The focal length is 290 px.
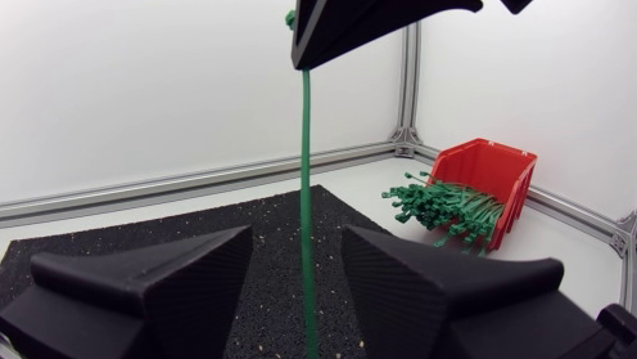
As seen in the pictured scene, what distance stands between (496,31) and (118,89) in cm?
82.2

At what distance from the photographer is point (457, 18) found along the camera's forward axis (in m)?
0.607

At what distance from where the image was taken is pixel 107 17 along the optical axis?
1.169 feet

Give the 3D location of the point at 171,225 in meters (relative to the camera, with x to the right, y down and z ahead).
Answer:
(-0.225, 0.076, 0.407)

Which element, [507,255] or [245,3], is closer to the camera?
[507,255]

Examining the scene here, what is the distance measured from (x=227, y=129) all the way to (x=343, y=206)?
11.10 inches

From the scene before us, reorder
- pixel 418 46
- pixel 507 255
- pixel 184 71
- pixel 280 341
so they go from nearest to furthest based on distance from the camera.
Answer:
pixel 280 341, pixel 507 255, pixel 184 71, pixel 418 46

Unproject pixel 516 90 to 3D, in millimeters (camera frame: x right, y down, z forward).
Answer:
(463, -190, 536)

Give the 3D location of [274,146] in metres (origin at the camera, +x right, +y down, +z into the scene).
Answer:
(-0.099, -0.075, 0.647)

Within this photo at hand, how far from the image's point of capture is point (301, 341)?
0.246 m

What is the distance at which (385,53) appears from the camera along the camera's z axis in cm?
73.0

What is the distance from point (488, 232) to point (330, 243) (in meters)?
0.213

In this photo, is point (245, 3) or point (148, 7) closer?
point (148, 7)

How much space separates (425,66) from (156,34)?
681 millimetres

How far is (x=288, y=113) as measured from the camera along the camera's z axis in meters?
0.638

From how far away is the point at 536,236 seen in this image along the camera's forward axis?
16.66 inches

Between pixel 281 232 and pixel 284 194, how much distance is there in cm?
12.6

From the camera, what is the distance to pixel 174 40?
44.7cm

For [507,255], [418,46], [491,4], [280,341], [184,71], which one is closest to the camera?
[280,341]

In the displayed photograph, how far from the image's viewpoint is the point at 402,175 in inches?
27.07

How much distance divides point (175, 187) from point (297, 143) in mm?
298

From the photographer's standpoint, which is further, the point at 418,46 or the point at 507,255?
the point at 418,46

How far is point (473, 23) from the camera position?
577 mm
